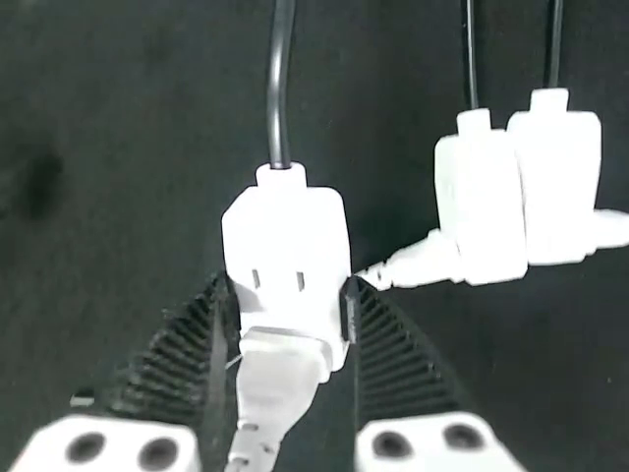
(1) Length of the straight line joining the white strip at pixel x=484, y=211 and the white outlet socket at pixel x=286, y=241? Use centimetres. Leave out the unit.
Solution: 7
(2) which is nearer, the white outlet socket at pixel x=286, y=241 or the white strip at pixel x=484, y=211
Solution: white outlet socket
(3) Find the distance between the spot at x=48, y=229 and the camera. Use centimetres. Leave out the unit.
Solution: 17
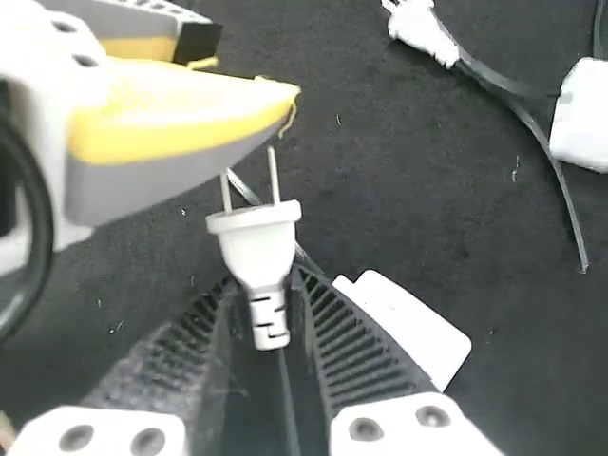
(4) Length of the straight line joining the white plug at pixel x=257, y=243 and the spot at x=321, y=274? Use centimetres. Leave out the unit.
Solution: 9
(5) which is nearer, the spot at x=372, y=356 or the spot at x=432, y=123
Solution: spot at x=372, y=356
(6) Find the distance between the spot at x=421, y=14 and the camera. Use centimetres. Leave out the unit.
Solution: 24
